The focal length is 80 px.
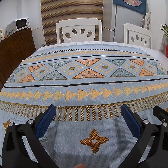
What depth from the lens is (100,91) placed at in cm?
17.1

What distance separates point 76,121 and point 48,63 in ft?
0.752

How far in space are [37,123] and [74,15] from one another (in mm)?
1778

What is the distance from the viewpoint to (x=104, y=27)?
43.38 inches

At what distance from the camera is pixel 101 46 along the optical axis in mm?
370

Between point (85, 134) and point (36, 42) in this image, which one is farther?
point (36, 42)

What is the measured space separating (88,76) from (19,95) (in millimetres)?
199

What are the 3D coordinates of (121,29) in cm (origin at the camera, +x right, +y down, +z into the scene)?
(51.5, -75.7, 82.4)

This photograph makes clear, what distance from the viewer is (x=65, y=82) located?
19.3 centimetres

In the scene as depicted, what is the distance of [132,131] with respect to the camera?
0.220 feet

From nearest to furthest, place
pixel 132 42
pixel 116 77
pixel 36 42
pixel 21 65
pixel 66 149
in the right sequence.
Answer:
1. pixel 66 149
2. pixel 116 77
3. pixel 21 65
4. pixel 132 42
5. pixel 36 42

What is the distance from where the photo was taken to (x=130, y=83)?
182 millimetres

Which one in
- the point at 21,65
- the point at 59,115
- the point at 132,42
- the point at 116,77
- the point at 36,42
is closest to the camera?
the point at 59,115

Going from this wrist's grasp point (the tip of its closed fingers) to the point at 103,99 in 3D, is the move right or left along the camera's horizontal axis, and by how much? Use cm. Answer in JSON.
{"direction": "right", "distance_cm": 3.4}

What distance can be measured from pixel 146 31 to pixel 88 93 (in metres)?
0.813

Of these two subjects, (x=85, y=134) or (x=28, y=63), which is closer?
(x=85, y=134)

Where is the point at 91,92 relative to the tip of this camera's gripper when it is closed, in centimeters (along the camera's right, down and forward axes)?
(1.0, -1.4, 3.8)

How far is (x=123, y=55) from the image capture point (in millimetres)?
277

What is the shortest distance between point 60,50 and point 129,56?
0.983 ft

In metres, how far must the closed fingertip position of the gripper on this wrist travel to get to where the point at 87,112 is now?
0.020

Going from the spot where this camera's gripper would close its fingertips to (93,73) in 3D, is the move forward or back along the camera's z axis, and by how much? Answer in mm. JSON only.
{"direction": "forward", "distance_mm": 83}

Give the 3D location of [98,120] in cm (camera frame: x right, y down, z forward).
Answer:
(2.4, 6.4, 12.5)

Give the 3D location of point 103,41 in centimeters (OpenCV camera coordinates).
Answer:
(36.2, -82.6, 134.8)

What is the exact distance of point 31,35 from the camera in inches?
43.66

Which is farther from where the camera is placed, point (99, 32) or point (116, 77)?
point (99, 32)

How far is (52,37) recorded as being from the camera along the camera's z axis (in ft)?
4.753

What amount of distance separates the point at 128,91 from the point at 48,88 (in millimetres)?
193
